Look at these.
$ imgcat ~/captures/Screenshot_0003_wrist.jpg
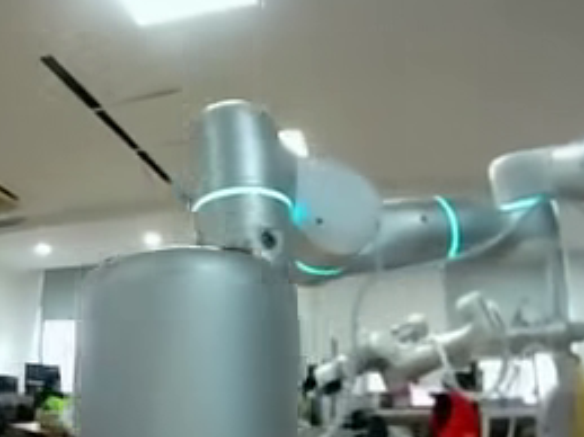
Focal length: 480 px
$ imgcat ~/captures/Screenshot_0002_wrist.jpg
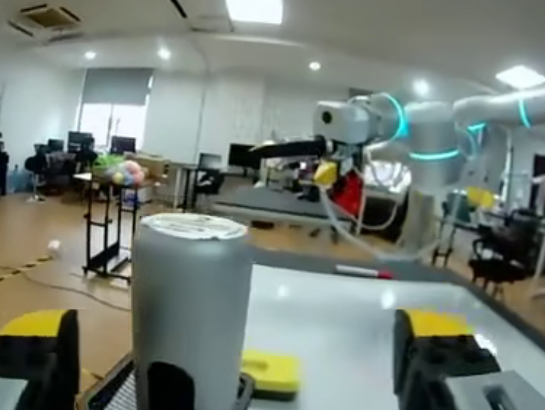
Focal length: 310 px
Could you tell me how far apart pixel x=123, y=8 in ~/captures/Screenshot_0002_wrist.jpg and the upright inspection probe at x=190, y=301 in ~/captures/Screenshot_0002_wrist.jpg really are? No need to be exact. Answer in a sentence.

In the real scene, pixel x=123, y=8 in ~/captures/Screenshot_0002_wrist.jpg and the upright inspection probe at x=190, y=301 in ~/captures/Screenshot_0002_wrist.jpg are separated by 3.8 m, point to point.

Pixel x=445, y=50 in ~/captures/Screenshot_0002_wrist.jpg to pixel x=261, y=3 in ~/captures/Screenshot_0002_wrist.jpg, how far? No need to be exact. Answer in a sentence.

Taking depth into account, pixel x=445, y=50 in ~/captures/Screenshot_0002_wrist.jpg and pixel x=261, y=3 in ~/captures/Screenshot_0002_wrist.jpg are 2.3 m apart.

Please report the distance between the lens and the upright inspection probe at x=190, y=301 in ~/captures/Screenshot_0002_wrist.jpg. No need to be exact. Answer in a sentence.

The upright inspection probe at x=190, y=301 in ~/captures/Screenshot_0002_wrist.jpg lies at roughly 0.1 m from the camera.

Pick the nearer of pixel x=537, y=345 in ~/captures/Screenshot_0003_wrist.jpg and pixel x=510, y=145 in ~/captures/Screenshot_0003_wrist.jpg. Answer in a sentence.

Out of pixel x=537, y=345 in ~/captures/Screenshot_0003_wrist.jpg and pixel x=510, y=145 in ~/captures/Screenshot_0003_wrist.jpg, closest to the camera is pixel x=537, y=345 in ~/captures/Screenshot_0003_wrist.jpg.

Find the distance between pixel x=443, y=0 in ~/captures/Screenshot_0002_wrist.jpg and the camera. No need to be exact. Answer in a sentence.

The depth of pixel x=443, y=0 in ~/captures/Screenshot_0002_wrist.jpg is 2.0 m.

